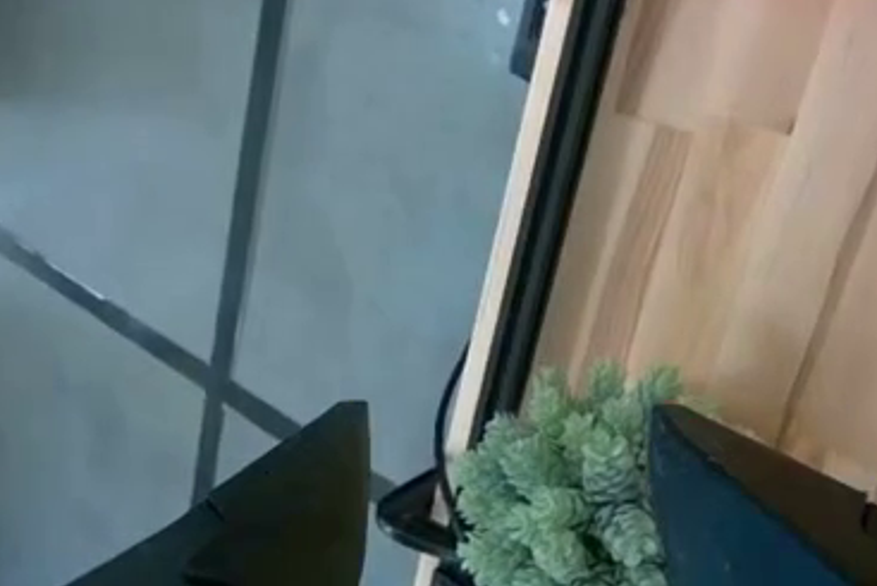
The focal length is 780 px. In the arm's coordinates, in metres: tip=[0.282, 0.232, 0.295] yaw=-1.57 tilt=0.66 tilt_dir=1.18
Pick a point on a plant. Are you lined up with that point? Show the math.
Plant: at (560, 553)
Where the gripper would land if lowered straight down: (851, 280)
Gap right in the image ≈ -0.073 m
Gap up in the image ≈ -0.096 m
Image right, in the arm's axes = (cos(yaw), sin(yaw)) = (cos(-1.57), sin(-1.57)) = (0.001, -1.000)
Image up, in the arm's axes = (-sin(yaw), cos(yaw)) = (1.000, 0.001)
Move = gap right × image right + gap up × image up = -0.073 × (0.001, -1.000) + (-0.096) × (1.000, 0.001) = (-0.096, 0.073) m
Target = tip + move = (0.282, 0.232) + (-0.096, 0.073) = (0.186, 0.305) m
Length of the move = √((-0.096)² + 0.073²) = 0.121 m
Lined up (within 0.02 m)? 0.121 ≥ 0.02, so no
